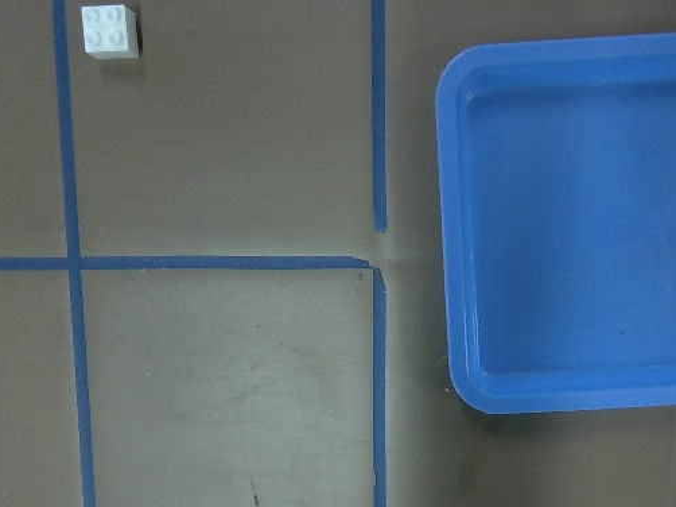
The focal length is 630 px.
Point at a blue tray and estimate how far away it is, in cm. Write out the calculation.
Location: (636, 196)
Edges: (632, 37), (651, 404)
Span in pixels = sqrt((651 - 632)^2 + (404 - 37)^2) = 367 px
Physical span ≈ 25.8 cm
Distance from the camera = focal length * physical span / span in pixels = 630 * 25.8 / 367 = 44.3 cm
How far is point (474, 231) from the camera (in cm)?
47.2
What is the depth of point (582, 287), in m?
0.48
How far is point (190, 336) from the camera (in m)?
0.49
